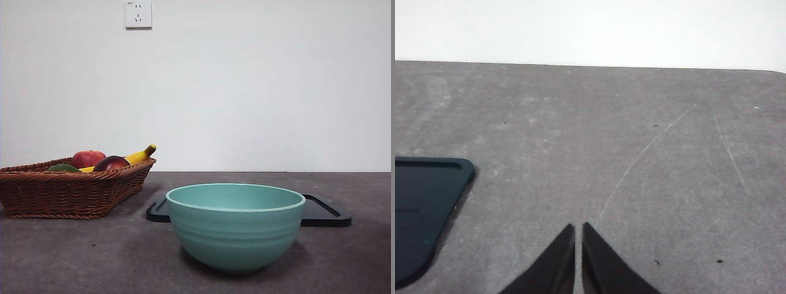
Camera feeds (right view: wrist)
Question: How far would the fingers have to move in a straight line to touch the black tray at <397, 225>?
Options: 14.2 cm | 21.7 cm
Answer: 21.7 cm

